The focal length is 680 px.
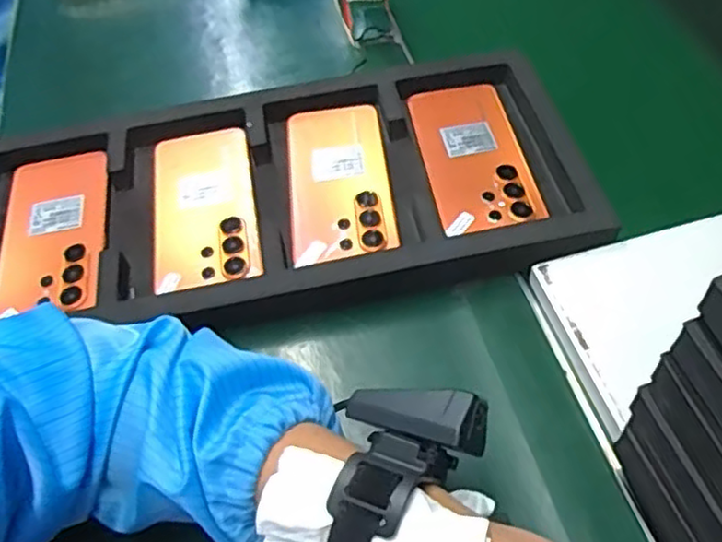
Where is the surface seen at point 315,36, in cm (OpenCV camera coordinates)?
(-4.6, -23.5, 68.8)

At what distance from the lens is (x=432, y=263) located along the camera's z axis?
0.467m

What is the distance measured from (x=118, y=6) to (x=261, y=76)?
0.885 ft

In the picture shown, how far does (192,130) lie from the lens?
58.2cm

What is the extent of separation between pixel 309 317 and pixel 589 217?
0.677ft

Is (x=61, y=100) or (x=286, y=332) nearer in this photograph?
(x=286, y=332)

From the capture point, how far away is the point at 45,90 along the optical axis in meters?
0.686

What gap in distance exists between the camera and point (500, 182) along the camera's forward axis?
0.516m

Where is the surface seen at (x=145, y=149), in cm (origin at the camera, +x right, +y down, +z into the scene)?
(-18.3, -10.3, 58.7)

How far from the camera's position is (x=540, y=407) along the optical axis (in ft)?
1.411

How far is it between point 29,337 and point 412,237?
9.85 inches

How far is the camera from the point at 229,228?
1.672ft

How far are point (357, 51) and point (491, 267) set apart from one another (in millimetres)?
301

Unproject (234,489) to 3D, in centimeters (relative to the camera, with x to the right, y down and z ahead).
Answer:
(-6.1, 10.6, 33.3)

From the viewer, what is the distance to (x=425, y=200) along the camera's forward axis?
51.5cm

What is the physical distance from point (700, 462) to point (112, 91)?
0.597 metres

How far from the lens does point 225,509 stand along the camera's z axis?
334 millimetres

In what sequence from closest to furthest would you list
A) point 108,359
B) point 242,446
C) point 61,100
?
point 242,446
point 108,359
point 61,100

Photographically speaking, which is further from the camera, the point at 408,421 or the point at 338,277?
the point at 338,277

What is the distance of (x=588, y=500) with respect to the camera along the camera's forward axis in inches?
15.36

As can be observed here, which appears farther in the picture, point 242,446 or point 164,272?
point 164,272

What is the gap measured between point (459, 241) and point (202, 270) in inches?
7.24

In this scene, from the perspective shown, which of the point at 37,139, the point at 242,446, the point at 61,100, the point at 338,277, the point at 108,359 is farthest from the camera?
the point at 61,100
